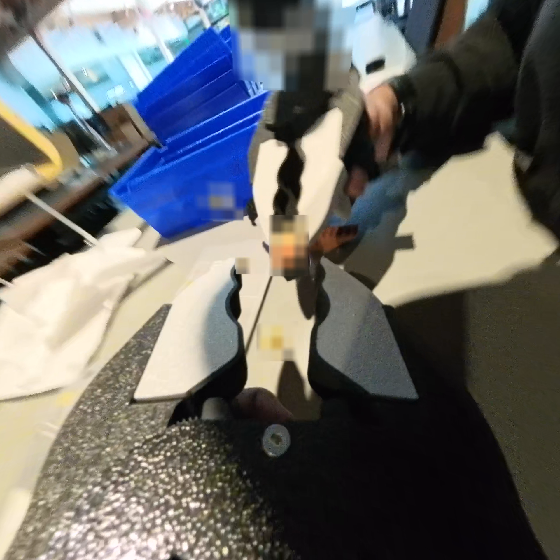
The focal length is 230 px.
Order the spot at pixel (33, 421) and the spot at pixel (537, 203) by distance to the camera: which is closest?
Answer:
The spot at pixel (537, 203)
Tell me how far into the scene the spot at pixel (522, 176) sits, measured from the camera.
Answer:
8.7 in
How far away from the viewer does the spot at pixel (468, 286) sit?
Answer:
6.8 in
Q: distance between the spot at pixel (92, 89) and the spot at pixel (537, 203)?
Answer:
292.0 in
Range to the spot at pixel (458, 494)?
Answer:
1.7 in
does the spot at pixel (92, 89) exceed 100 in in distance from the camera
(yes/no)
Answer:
Yes
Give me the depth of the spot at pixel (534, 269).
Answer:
6.5 in
